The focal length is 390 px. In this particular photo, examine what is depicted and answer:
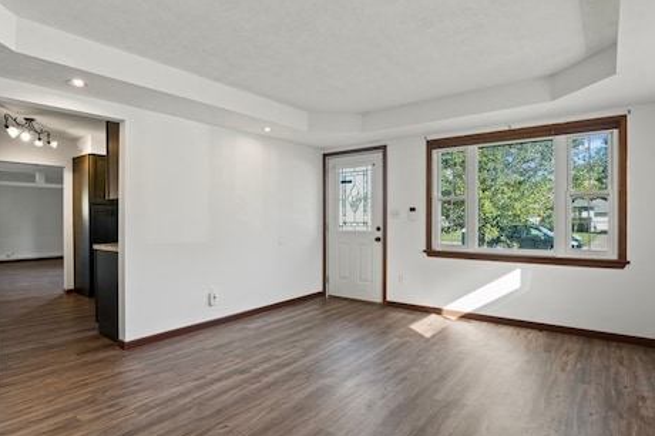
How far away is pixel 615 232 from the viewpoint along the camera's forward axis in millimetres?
4089

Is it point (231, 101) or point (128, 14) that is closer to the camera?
point (128, 14)

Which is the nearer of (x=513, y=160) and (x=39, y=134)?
(x=513, y=160)

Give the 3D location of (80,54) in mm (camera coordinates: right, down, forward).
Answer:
(-1826, -1203, 2808)

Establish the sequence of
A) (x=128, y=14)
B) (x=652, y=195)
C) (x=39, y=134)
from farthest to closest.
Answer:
(x=39, y=134), (x=652, y=195), (x=128, y=14)

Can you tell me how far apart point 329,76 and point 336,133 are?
144 centimetres

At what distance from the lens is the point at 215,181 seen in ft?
15.2

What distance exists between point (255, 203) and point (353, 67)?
2373 millimetres

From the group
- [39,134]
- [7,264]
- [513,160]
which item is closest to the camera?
[513,160]

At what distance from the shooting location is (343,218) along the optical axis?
6.18m

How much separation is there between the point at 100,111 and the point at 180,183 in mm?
1035

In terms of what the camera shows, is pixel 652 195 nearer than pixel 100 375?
No

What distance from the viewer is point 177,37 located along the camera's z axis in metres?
2.83

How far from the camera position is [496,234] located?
15.9 feet

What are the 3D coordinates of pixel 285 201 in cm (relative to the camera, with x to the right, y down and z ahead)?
(-62, -24, 566)

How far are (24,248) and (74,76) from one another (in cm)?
1099

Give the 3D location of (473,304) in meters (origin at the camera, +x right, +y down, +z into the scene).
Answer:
(1.82, 1.08, 4.89)

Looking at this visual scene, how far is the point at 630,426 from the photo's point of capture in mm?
2464

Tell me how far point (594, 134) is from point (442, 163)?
5.49 ft

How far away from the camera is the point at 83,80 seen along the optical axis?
3037 mm

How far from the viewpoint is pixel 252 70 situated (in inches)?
139

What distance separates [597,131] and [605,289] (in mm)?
1662

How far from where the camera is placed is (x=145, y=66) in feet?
10.6
